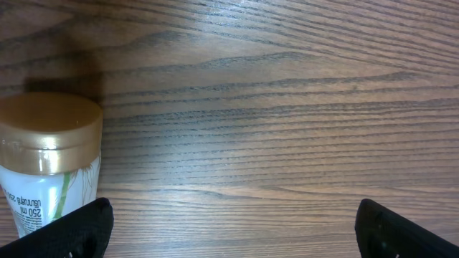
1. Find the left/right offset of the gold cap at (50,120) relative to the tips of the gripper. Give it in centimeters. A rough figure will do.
Left: 9 centimeters.
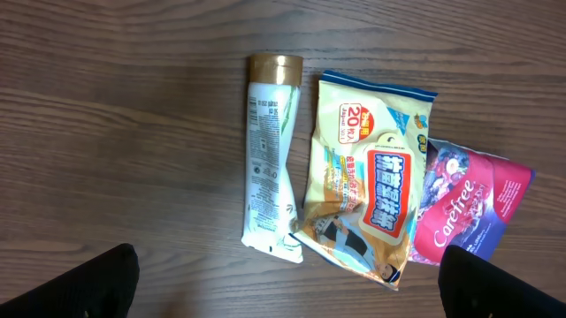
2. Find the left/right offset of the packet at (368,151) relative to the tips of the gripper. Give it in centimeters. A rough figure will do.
Right: 8 centimeters.
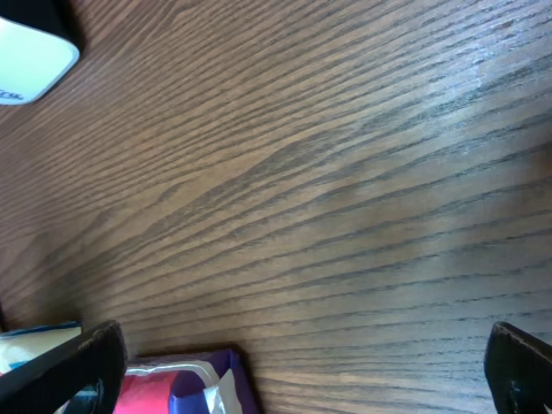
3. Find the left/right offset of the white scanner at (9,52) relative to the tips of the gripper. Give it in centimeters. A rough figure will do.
Left: 17 centimeters.
